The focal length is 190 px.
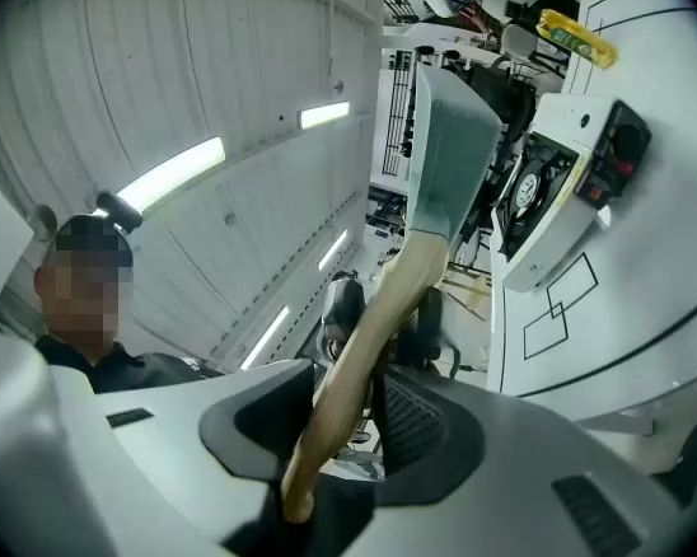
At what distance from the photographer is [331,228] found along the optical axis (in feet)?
12.413

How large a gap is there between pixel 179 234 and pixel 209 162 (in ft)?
2.489

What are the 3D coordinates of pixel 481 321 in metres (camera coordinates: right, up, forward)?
(1.429, -0.473, 1.802)

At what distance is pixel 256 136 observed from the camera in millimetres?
1593

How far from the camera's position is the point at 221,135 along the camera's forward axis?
1.275m

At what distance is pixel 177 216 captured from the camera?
1.266 m

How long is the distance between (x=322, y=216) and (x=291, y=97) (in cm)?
216.1

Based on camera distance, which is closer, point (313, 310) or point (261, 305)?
point (261, 305)

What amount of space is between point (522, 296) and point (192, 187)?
1.925 m

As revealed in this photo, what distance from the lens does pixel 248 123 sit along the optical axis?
56.60 inches

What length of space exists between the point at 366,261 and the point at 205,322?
3494 mm

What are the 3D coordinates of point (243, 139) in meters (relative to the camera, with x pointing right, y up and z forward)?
(-1.052, 1.378, 1.487)

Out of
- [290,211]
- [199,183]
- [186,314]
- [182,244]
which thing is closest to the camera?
[199,183]

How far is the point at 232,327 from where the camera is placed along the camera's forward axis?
2423mm

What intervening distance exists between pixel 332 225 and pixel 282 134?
6.846ft

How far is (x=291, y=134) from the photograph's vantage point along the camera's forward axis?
6.256 ft

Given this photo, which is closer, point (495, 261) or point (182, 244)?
point (495, 261)

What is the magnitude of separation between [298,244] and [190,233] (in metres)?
1.897

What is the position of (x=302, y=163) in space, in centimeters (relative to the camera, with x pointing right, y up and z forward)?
(-67.2, 165.4, 243.8)

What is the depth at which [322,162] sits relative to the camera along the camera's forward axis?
2847mm

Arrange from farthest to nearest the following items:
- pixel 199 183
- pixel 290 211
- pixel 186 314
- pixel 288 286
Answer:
pixel 288 286 → pixel 290 211 → pixel 186 314 → pixel 199 183

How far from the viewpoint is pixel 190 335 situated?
5.847 ft

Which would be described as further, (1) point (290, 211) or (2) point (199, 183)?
(1) point (290, 211)
